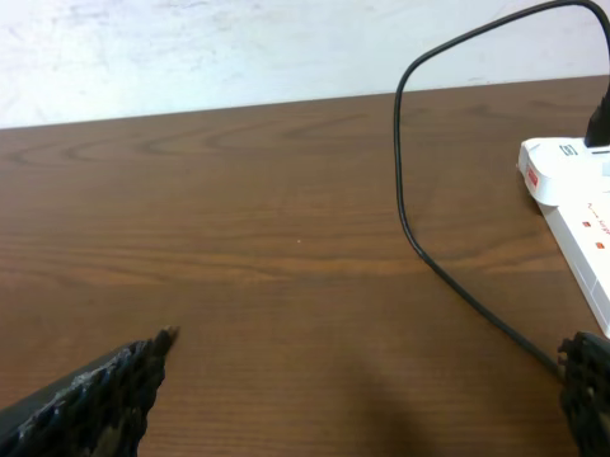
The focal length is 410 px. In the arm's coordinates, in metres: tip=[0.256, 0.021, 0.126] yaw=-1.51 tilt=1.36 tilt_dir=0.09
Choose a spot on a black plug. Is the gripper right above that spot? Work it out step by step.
Black plug: at (603, 119)
Spot straight below the gripper: below the picture
Error right in the picture ≈ 0.171 m
Error up in the picture ≈ 0.221 m
Picture right, in the arm's axes = (cos(yaw), sin(yaw)) = (cos(-1.51), sin(-1.51)) = (0.061, -0.998)
Picture up, in the arm's axes = (-sin(yaw), cos(yaw)) = (0.998, 0.061)
Move = error right × picture right + error up × picture up = 0.171 × (0.061, -0.998) + 0.221 × (0.998, 0.061) = (0.231, -0.157) m
New position = tip + move = (0.256, 0.021) + (0.231, -0.157) = (0.487, -0.136) m
Distance to move = √(0.231² + (-0.157)²) = 0.279 m
Lined up (within 0.02 m)? 0.279 ≥ 0.02, so no
